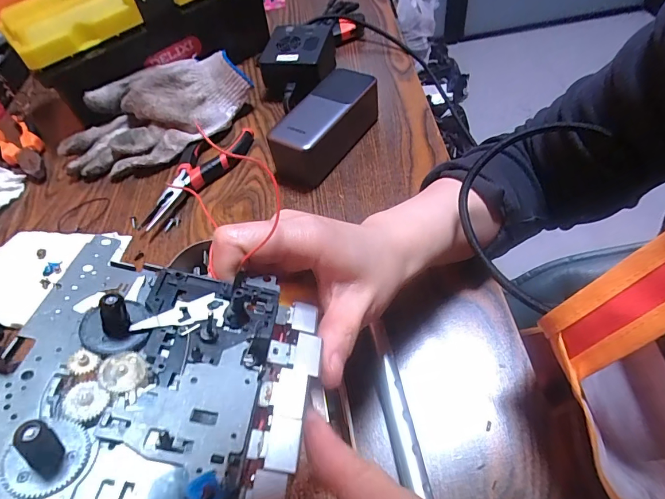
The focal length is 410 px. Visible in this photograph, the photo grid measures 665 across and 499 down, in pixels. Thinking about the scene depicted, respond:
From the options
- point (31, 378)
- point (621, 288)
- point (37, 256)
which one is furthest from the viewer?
point (37, 256)

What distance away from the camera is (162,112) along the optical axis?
0.443m

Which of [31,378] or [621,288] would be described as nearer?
[31,378]

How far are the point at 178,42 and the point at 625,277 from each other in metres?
0.518

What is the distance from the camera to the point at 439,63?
1.574 meters

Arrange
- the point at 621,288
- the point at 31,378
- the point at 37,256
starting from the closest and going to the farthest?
the point at 31,378
the point at 621,288
the point at 37,256

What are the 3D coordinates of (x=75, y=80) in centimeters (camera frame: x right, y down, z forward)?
(-27.5, -18.1, 43.3)

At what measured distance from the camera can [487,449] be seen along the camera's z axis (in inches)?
9.95

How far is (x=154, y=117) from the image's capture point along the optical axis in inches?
17.49

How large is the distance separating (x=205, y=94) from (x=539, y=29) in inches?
65.94

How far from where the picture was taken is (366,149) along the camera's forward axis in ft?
1.419

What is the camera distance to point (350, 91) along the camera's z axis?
41.7 centimetres

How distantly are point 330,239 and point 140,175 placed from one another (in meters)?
0.337

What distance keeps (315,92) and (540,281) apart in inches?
14.77

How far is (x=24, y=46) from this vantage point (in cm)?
40.2

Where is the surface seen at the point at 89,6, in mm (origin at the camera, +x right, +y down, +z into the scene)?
(-245, -246, 409)

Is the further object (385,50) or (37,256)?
(385,50)

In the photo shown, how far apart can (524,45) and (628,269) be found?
1.787 meters

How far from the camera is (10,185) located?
1.490ft

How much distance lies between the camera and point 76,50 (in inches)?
16.46

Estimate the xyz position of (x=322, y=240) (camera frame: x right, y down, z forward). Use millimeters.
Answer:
(-4, -4, 187)

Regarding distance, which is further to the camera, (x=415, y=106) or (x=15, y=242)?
(x=415, y=106)

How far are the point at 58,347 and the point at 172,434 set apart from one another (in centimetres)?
5.1
